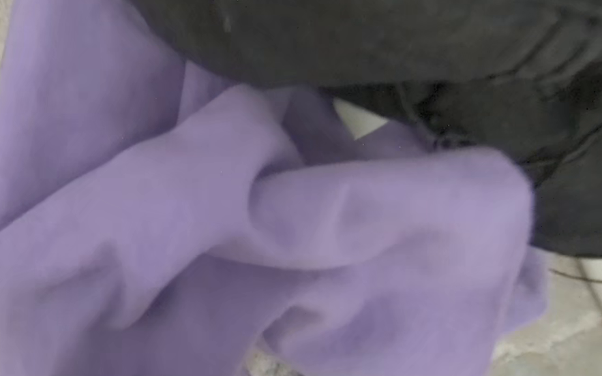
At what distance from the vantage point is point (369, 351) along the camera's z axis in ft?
0.416

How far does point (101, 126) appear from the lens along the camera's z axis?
12.0 centimetres

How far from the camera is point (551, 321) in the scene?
8.85 inches

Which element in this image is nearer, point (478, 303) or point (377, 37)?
point (377, 37)

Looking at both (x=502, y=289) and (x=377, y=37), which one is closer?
(x=377, y=37)

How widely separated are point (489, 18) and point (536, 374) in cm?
16.2

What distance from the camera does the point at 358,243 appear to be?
102mm

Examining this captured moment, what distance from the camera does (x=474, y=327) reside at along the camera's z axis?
0.434 feet

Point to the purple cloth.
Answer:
(150, 272)

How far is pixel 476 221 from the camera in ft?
0.374

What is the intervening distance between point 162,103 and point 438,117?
80mm

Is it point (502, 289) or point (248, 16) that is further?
point (502, 289)

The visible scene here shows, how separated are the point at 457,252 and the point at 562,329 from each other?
132 millimetres

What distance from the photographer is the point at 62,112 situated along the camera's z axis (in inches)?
4.38

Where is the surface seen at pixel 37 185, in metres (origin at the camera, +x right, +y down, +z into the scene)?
(-0.067, 0.000, 0.104)

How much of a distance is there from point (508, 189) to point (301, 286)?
48 mm

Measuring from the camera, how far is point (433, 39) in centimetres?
10.3

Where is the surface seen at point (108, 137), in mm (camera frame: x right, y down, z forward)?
(-55, -13, 121)
